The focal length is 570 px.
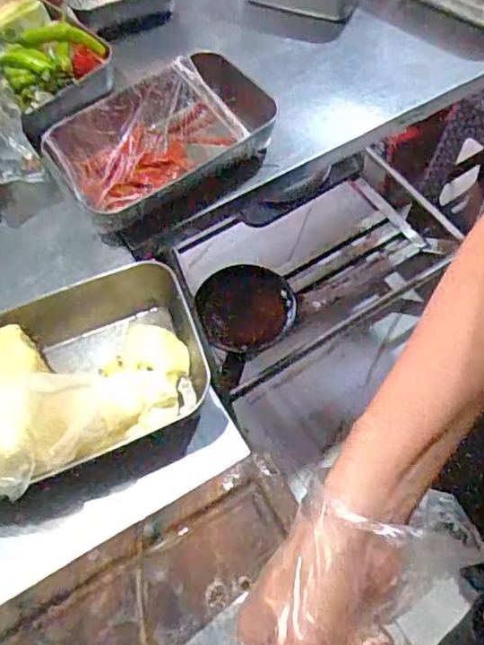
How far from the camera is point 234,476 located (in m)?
0.423

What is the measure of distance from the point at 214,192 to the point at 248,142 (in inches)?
2.52

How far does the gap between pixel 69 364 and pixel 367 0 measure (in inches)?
24.38

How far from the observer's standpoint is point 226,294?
3.913 ft

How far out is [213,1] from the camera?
30.87 inches

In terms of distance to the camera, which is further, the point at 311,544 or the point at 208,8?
the point at 208,8

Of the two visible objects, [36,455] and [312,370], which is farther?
[312,370]

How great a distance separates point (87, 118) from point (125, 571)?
43.9 centimetres

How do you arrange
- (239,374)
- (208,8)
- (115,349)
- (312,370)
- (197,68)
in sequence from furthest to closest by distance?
1. (312,370)
2. (239,374)
3. (208,8)
4. (197,68)
5. (115,349)

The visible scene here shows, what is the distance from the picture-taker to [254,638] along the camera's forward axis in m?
0.291

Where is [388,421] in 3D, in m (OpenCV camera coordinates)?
(0.080, 0.053, 0.309)

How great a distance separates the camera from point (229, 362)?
116.0 centimetres

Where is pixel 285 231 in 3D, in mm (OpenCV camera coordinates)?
(111, -233, 1428)

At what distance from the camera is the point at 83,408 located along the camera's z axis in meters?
0.438

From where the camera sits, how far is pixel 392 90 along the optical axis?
0.663m

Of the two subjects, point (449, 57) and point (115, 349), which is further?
point (449, 57)

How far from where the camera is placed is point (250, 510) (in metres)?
0.409

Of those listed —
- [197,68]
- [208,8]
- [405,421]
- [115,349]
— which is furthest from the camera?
[208,8]

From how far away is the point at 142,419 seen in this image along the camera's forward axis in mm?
467

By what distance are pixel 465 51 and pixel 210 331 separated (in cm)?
70.3

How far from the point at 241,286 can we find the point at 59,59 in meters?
0.642

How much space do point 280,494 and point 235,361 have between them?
753 mm

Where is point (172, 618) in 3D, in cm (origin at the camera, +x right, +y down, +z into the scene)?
(-4.3, 18.8, 38.4)
